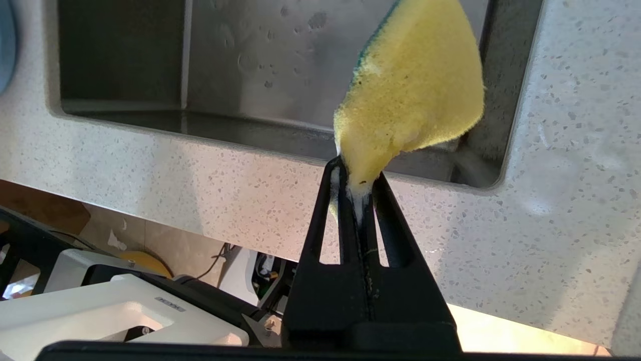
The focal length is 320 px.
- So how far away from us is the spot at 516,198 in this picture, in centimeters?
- 24.7 centimeters
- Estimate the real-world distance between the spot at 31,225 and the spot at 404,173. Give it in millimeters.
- 530 millimeters
